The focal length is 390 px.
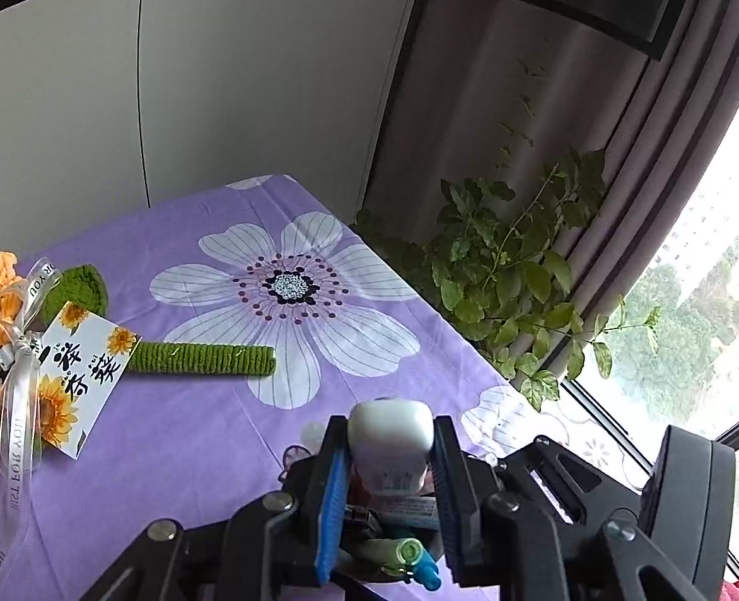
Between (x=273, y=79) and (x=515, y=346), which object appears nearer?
(x=273, y=79)

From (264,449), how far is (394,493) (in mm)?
159

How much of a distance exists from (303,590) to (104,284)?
0.326 metres

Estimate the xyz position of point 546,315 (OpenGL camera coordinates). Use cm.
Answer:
(33.8, -2.4, -68.8)

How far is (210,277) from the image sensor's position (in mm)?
355

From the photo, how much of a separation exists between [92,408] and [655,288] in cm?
105.8

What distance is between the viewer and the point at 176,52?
17.87 inches

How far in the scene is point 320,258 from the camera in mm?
404

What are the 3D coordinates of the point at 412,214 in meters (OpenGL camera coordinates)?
(0.107, 0.217, -0.960)

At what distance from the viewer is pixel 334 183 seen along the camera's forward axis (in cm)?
90.1

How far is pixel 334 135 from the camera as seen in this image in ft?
2.605

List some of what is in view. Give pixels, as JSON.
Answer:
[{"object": "clear ribbon", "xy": [19, 424]}]

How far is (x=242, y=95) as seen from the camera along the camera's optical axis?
0.591 metres

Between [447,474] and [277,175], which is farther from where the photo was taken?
[277,175]

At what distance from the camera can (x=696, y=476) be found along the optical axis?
0.068 meters

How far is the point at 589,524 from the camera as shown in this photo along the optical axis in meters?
0.129

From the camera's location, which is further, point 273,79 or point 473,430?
point 273,79

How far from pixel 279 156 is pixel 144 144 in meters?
0.288
